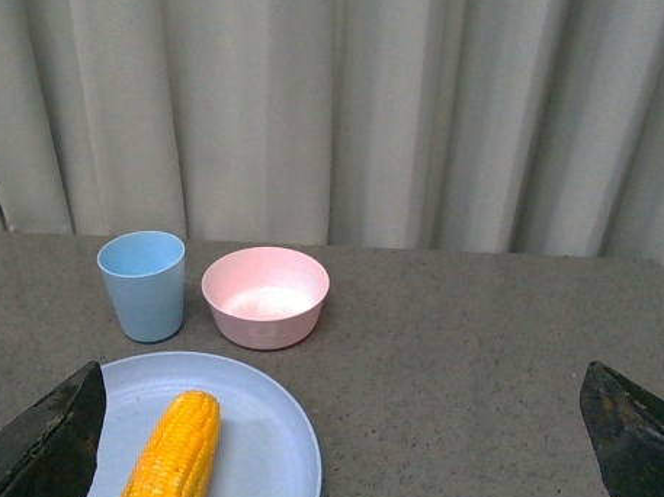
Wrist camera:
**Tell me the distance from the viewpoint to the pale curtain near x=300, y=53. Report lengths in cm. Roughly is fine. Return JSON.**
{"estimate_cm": 58}

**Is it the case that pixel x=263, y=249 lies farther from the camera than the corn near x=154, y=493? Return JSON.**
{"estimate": true}

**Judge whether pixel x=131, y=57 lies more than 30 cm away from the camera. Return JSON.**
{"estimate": true}

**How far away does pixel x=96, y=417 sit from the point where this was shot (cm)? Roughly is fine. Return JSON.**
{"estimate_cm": 9}

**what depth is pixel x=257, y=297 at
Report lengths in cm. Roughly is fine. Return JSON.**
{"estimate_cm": 59}

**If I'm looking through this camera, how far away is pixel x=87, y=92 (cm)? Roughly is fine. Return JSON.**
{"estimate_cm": 58}

